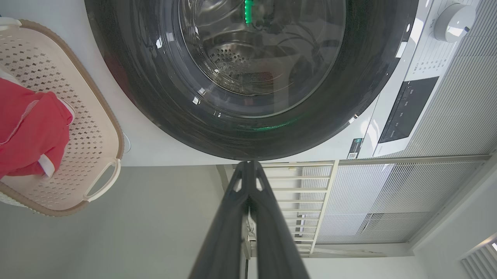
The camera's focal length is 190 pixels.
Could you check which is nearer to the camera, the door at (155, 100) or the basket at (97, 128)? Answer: The door.
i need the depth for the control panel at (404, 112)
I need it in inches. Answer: 14.4in.
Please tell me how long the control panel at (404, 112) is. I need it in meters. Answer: 0.131m.
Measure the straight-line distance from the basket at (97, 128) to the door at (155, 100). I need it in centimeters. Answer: 18.2cm.
